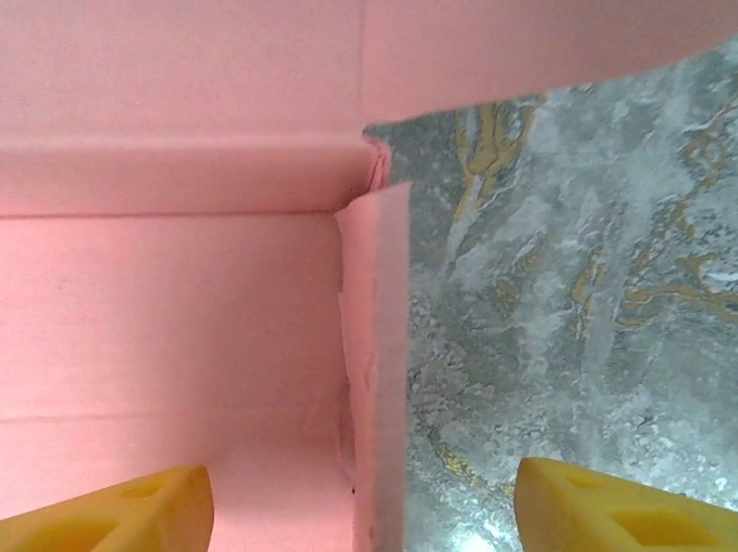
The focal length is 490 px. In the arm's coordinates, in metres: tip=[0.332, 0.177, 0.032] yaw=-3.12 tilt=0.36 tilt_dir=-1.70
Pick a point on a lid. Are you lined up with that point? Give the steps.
Lid: at (509, 50)
Where the gripper would land: (364, 486)
Error right in the image ≈ 0.033 m
Error up in the image ≈ 0.086 m
Image right, in the arm's axes = (cos(yaw), sin(yaw)) = (cos(-3.12), sin(-3.12)) = (-1.000, -0.022)
Image up, in the arm's axes = (-sin(yaw), cos(yaw)) = (0.022, -1.000)
Move = error right * image right + error up * image up = 0.033 * (-1.000, -0.022) + 0.086 * (0.022, -1.000) = (-0.031, -0.087) m
Target = tip + move = (0.332, 0.177) + (-0.031, -0.087) = (0.301, 0.090) m
Distance to move = sqrt((-0.031)^2 + (-0.087)^2) = 0.092 m
Lined up (within 0.02 m)? 0.092 >= 0.02, so no
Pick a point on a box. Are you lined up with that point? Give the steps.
Box: at (183, 222)
Where the gripper would land: (364, 486)
Error right in the image ≈ -0.035 m
Error up in the image ≈ 0.052 m
Image right, in the arm's axes = (cos(yaw), sin(yaw)) = (cos(-3.12), sin(-3.12)) = (-1.000, -0.022)
Image up, in the arm's axes = (-sin(yaw), cos(yaw)) = (0.022, -1.000)
Move = error right * image right + error up * image up = -0.035 * (-1.000, -0.022) + 0.052 * (0.022, -1.000) = (0.036, -0.051) m
Target = tip + move = (0.332, 0.177) + (0.036, -0.051) = (0.368, 0.126) m
Distance to move = sqrt(0.036^2 + (-0.051)^2) = 0.062 m
Lined up (within 0.02 m)? 0.062 >= 0.02, so no
